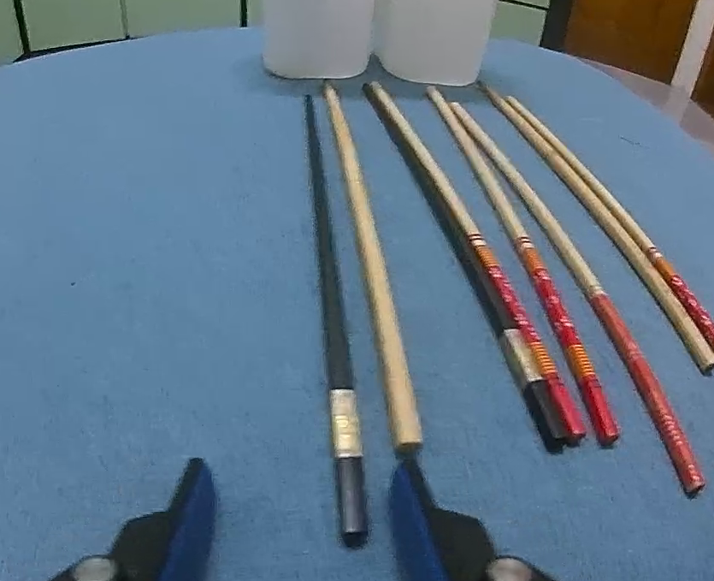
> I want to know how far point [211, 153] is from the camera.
23.4 centimetres.
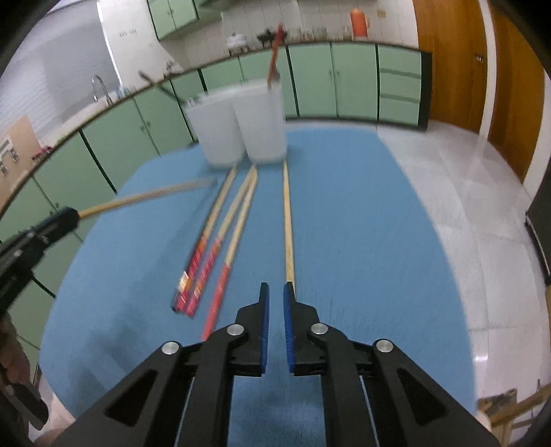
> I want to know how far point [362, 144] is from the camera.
32.7 centimetres.
